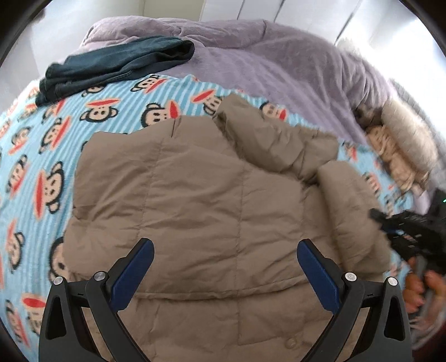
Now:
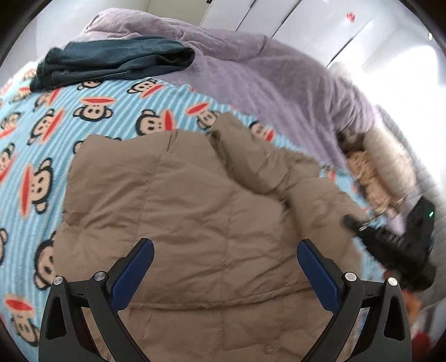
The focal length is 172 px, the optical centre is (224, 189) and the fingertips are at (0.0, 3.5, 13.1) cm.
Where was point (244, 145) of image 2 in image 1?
[252, 123]
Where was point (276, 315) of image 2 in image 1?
[298, 304]
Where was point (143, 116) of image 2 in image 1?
[148, 110]
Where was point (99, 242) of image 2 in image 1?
[106, 232]
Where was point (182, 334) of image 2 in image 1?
[192, 326]
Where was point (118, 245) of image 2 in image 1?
[123, 234]
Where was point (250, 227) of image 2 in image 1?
[265, 208]
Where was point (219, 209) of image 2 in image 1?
[228, 190]
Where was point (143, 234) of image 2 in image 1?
[147, 221]
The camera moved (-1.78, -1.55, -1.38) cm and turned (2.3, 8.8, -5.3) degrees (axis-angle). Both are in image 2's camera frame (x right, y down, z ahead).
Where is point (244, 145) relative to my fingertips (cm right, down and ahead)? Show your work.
In image 1: (252, 123)
Lens distortion: too large to triangulate
Estimated depth ≈ 24.4 cm
Right of the camera ≈ 2.9 cm
Down from the camera ≈ -6.5 cm
From the fingertips = (right, down, depth) - fingertips = (2.9, -6.5, 24.4) - (0.0, 3.5, 13.1) = (2.9, -10.0, 11.3) cm
Between the fingers? no
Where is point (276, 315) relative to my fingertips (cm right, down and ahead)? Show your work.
In image 1: (298, 304)
Lens distortion: too large to triangulate
Estimated depth ≈ 17.7 cm
Right of the camera ≈ 6.9 cm
Down from the camera ≈ 16.7 cm
From the fingertips = (right, down, depth) - fingertips = (6.9, 16.7, 17.7) - (0.0, 3.5, 13.1) = (6.9, 13.2, 4.6) cm
Between the fingers? no
